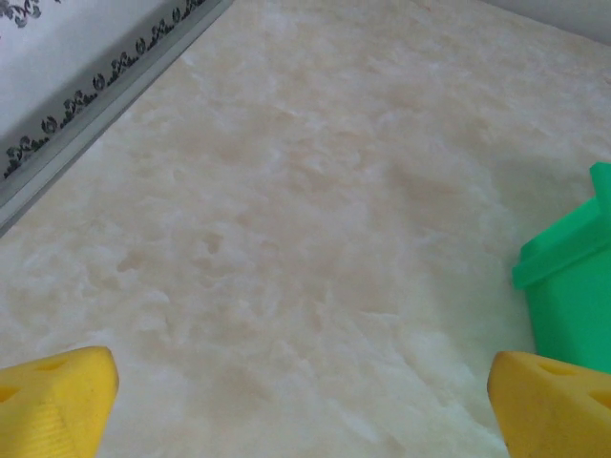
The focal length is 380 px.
Along the line the hand is pointing, how far ahead of the fingertips does the bright green plastic bin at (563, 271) lie, in metres?

0.101

Side of the bright green plastic bin with respect to the end effector: left or right?

right

